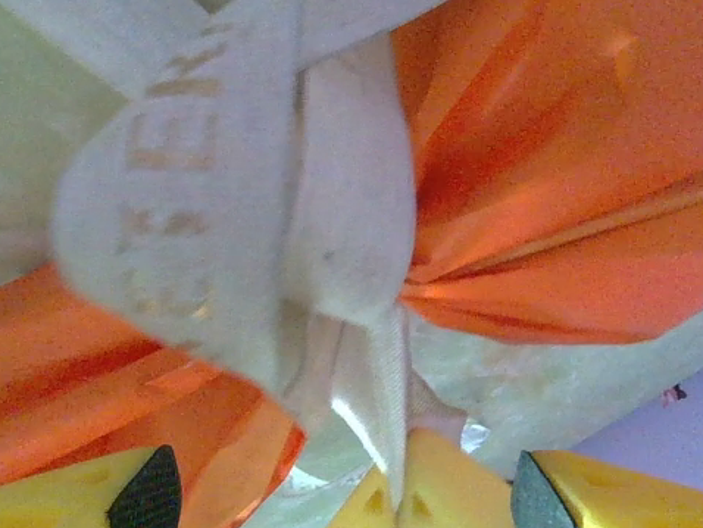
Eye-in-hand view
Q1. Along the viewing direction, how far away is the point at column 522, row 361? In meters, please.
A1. Roughly 0.352 meters.

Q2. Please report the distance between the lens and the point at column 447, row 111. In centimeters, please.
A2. Roughly 9.8 centimeters.

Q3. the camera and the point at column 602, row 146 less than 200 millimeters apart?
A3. Yes.

